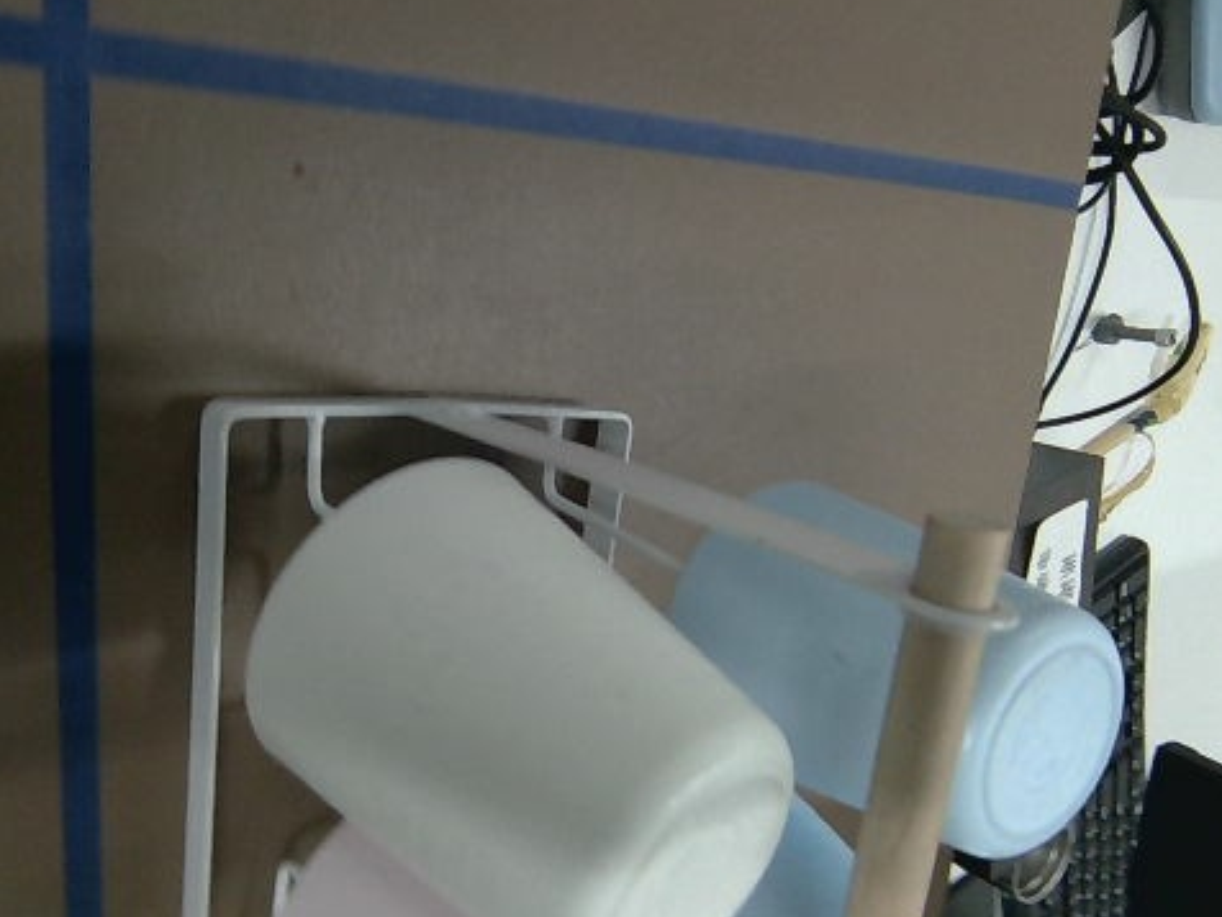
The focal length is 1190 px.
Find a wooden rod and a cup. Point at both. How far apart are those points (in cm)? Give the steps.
Wooden rod: at (963, 553), depth ≈ 19.3 cm
Cup: at (460, 676), depth ≈ 20.5 cm
Difference in the image plane ≈ 8.5 cm
Depth difference = 20.5 − 19.3 = 1.2 cm
Straight-line distance = √(difference in the image plane² + depth difference²) = √(8.5² + 1.2²) = 8.6 cm
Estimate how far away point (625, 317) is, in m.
0.365
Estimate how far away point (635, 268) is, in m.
0.363
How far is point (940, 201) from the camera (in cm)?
43.1
